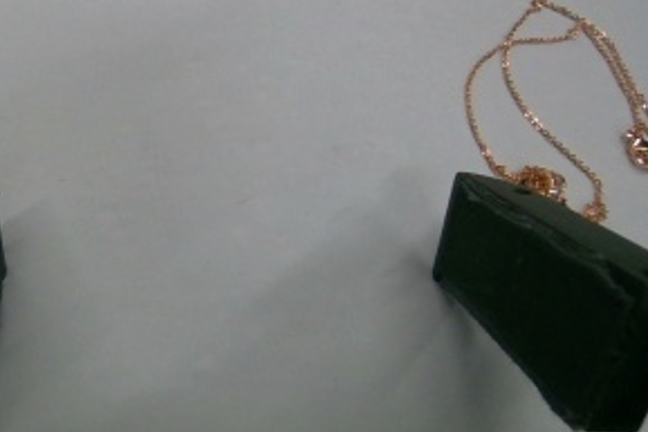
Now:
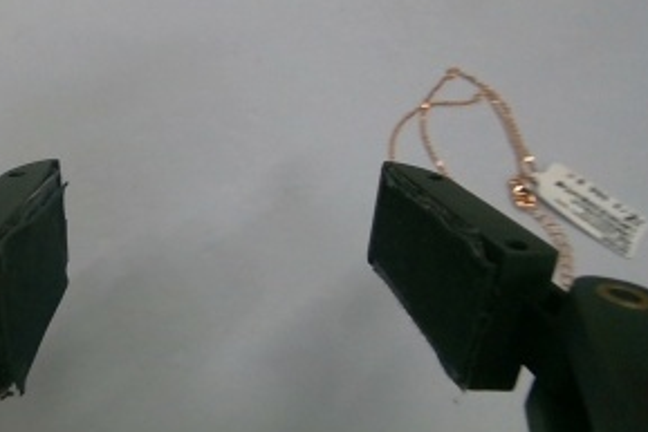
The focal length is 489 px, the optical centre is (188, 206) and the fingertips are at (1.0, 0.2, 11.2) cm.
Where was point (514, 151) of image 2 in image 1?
[626, 96]
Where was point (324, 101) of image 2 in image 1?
[379, 41]
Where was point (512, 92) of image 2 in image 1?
[614, 27]
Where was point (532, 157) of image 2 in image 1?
out of view
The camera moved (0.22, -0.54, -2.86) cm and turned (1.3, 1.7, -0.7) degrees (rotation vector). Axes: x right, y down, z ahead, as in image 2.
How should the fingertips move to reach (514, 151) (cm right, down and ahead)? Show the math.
In image 1: (626, 96)
Lens distortion: small
Without the rotation = (626, 96) rotated by (-1.3, -1.7, 0.7) degrees = (600, 115)
Parallax in x = 600 - 514 = 86 px
Pixels from centre = 600 - 188 = 412 px
Depth = (focal length * move right - pixels from centre * move ahead) / parallax = (489 * 0.22 - 412 * (-2.86)) / 86 = (107.58 - (-1178.32)) / 86 = 1285.9 / 86 = 15.0 cm
Right of the camera = (x - centre x) * depth / focal length = (514 - 188) * 15.0 / 489 = 10.0 cm
Down from the camera = (y - centre y) * depth / focal length = (151 - 206) * 15.0 / 489 = -1.7 cm
From the fingertips = (right, down, depth) - fingertips = (10.0, -1.7, 15.0) - (1.0, 0.2, 11.2) = (9.0, -1.9, 3.8) cm
Would closing now pinch that exact spot? no
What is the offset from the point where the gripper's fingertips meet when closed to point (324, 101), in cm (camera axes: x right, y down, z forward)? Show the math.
In image 1: (379, 41)
Lens distortion: small
Without the rotation = (379, 41) rotated by (-1.3, -1.7, 0.7) degrees = (363, 57)
Parallax in y = 57 - 101 = -44 px
Pixels from centre = 57 - 206 = -149 px
Depth = (focal length * move down - pixels from centre * move ahead) / parallax = (489 * (-0.54) - (-149) * (-2.86)) / (-44) = (-264.06 - 426.14) / (-44) = -690.2 / (-44) = 15.7 cm
Right of the camera = (x - centre x) * depth / focal length = (324 - 188) * 15.7 / 489 = 4.4 cm
Down from the camera = (y - centre y) * depth / focal length = (101 - 206) * 15.7 / 489 = -3.4 cm
From the fingertips = (right, down, depth) - fingertips = (4.4, -3.4, 15.7) - (1.0, 0.2, 11.2) = (3.4, -3.6, 4.5) cm
Would closing now pinch that exact spot? no
